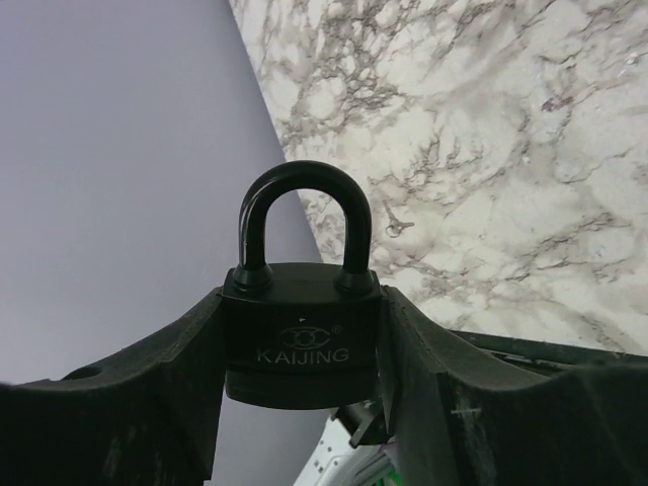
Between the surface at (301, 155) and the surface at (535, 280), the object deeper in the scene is the surface at (301, 155).
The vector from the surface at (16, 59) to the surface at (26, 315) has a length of 0.420 metres.
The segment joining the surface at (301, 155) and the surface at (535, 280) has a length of 0.451 metres.
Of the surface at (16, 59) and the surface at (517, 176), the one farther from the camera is the surface at (16, 59).
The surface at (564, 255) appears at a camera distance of 0.336 metres.
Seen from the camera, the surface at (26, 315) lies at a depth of 0.618 metres.
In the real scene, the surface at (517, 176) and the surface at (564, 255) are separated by 0.078 metres, point to point.
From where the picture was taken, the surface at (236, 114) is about 0.787 metres away.
